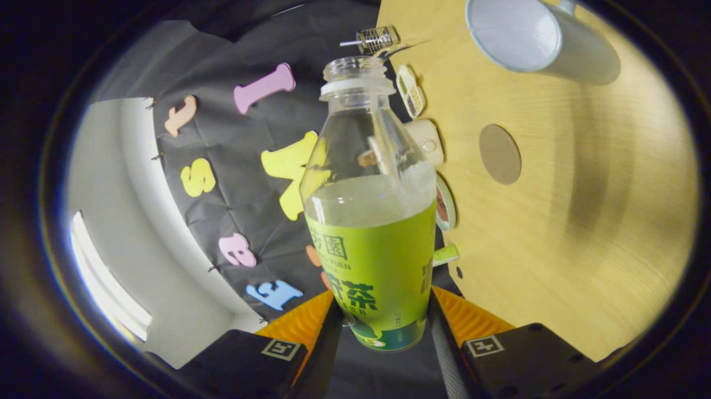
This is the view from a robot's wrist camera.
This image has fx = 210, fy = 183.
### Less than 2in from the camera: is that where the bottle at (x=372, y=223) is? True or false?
False

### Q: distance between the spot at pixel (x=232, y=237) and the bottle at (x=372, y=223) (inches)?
About 45.1in

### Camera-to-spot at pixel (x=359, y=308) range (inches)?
About 3.7in

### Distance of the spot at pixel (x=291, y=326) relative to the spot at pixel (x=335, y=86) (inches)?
About 5.3in

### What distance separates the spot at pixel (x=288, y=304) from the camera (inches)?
About 44.8in

